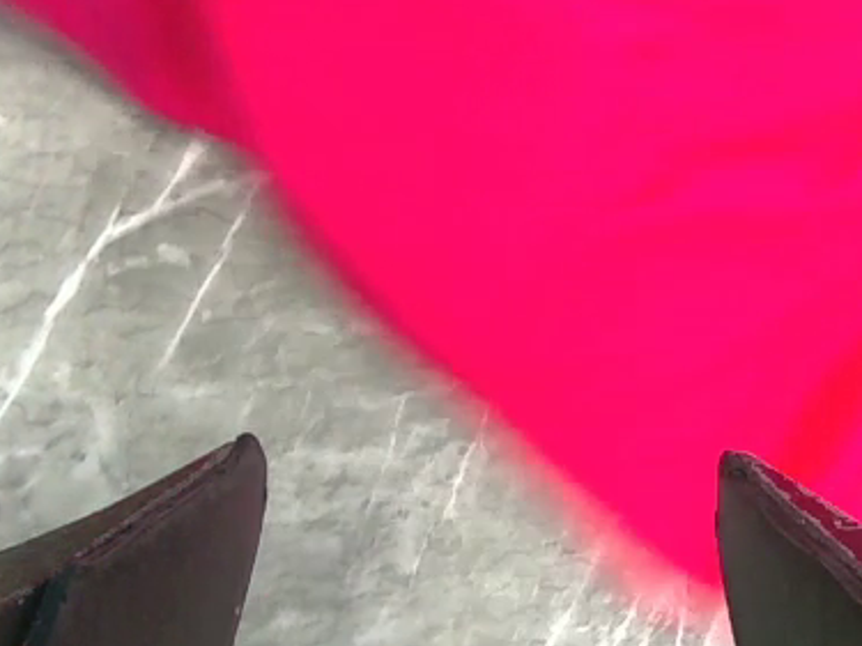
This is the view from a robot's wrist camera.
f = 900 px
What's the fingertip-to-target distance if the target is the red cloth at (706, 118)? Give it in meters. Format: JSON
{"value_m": 0.218}

